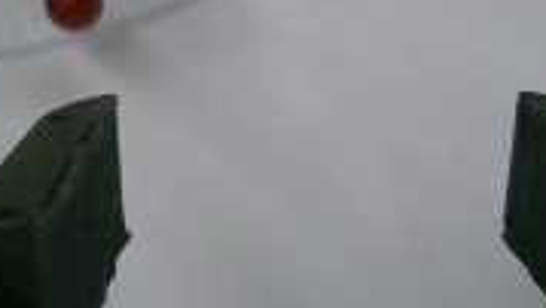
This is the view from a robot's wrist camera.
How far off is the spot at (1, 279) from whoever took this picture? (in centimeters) 6.8 cm.
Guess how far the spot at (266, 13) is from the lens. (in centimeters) 22.9 cm.
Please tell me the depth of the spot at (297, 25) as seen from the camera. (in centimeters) 22.5 cm.
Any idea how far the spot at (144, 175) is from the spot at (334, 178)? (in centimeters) 5.6 cm.
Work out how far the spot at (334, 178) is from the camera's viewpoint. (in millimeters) 193 mm.
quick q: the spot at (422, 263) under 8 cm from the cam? No.
